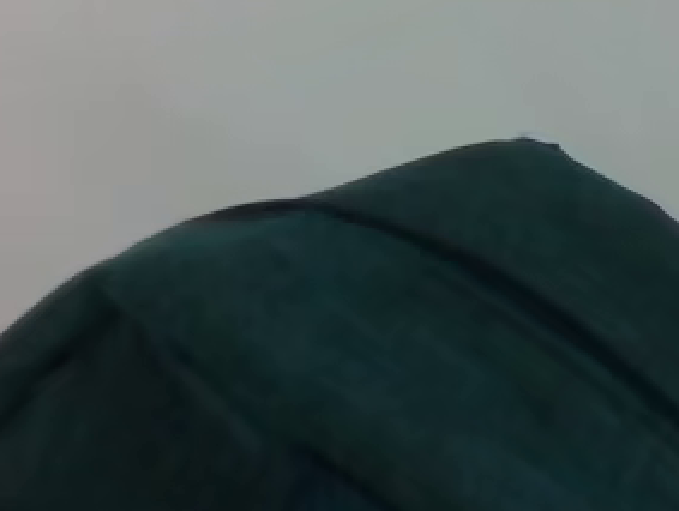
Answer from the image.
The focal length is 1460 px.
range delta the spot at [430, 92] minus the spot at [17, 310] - 12.8 cm
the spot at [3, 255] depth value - 38.5 cm
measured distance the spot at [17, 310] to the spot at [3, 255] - 1.7 cm
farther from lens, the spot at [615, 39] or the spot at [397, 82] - the spot at [615, 39]
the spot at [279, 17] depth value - 49.1 cm
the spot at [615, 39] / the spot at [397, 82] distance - 12.4 cm
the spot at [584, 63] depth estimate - 55.9 cm
